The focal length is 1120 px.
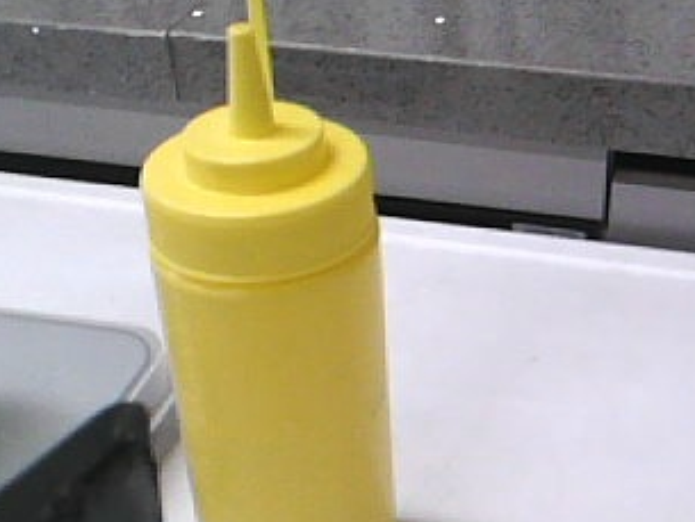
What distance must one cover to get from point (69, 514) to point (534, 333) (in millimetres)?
417

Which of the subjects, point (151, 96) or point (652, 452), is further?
point (151, 96)

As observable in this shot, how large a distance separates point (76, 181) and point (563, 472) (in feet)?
1.155

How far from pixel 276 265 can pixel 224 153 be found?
0.032 metres

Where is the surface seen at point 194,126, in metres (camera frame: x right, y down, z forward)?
(-0.041, -0.036, 0.307)

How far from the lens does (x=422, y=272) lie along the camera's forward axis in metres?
0.547

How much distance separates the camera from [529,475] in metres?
0.427

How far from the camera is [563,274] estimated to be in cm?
53.6

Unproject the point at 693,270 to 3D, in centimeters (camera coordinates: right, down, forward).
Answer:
(16.7, 0.5, 53.0)

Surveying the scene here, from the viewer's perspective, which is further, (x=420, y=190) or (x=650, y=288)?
(x=420, y=190)

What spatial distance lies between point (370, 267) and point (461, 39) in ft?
0.864

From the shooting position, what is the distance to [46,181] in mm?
650

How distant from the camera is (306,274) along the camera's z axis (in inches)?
11.53

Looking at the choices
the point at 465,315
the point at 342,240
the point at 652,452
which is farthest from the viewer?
the point at 465,315

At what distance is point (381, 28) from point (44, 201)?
208 mm

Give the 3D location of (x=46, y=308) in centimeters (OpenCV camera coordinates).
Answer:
(-13.7, 2.1, 54.4)

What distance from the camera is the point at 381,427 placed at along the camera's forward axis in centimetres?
34.2

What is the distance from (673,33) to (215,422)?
333 mm

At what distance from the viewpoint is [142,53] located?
581mm

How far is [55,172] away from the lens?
0.660 m

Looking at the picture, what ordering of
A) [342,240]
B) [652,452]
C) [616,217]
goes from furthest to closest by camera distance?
1. [616,217]
2. [652,452]
3. [342,240]

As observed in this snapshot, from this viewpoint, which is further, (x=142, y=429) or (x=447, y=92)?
(x=447, y=92)

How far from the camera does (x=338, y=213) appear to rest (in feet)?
0.958
